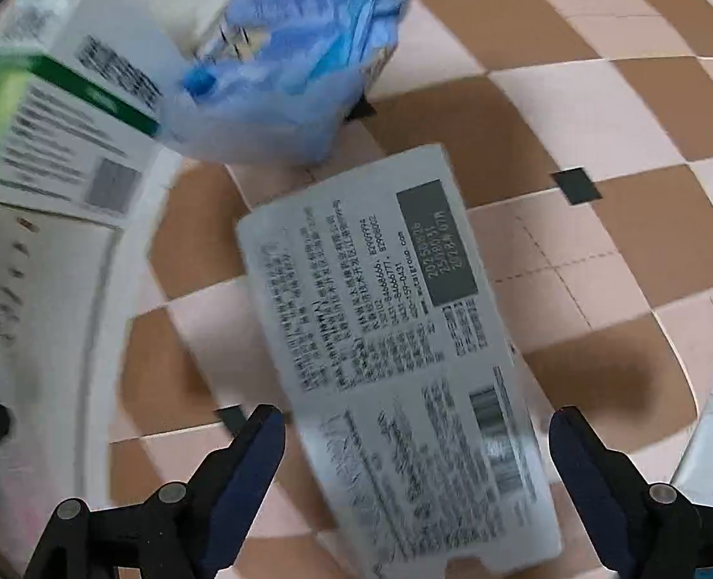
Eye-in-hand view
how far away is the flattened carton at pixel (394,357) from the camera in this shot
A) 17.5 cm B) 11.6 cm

B) 11.6 cm

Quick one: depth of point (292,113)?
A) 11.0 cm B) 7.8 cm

A) 11.0 cm

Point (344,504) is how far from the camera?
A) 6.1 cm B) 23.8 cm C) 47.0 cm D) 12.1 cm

D) 12.1 cm

